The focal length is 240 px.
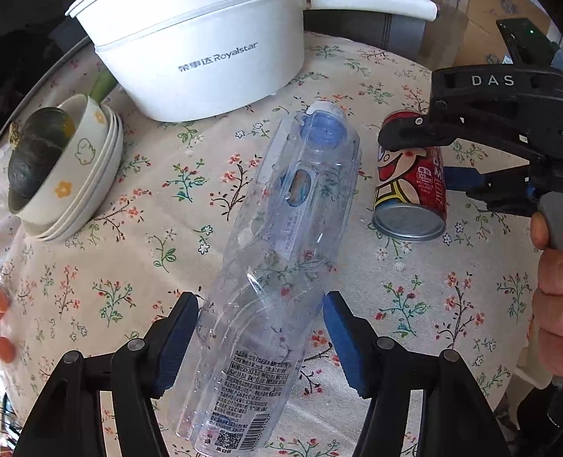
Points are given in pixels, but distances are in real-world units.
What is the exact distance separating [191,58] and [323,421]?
28.9 centimetres

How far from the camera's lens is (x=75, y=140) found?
0.144 m

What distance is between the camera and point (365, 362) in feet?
0.229

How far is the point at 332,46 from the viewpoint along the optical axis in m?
0.272

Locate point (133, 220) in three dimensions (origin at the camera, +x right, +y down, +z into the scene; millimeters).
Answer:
(-136, -8, 192)

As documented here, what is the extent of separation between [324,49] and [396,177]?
0.258 m

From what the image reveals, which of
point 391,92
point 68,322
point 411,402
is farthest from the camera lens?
point 391,92

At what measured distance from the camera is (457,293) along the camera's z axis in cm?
14.7

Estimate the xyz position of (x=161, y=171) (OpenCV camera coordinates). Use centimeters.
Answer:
(-11.6, -5.6, 20.9)

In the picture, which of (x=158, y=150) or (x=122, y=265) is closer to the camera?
(x=122, y=265)

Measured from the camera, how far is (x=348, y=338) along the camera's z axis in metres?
0.083

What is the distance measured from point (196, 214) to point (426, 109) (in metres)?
0.270

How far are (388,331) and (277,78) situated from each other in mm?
241

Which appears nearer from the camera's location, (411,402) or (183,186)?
(411,402)

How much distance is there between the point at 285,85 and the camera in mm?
243

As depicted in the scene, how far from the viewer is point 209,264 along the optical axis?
174 millimetres

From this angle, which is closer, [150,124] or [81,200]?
[81,200]

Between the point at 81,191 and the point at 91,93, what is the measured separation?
0.456 ft

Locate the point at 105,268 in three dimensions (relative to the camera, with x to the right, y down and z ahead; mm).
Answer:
(-164, 37, 181)

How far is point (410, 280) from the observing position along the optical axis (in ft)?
0.511

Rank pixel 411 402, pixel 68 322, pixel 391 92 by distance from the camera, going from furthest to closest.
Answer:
pixel 391 92 > pixel 68 322 > pixel 411 402

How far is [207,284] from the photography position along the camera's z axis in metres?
0.168

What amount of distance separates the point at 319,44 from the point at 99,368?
1.342 feet
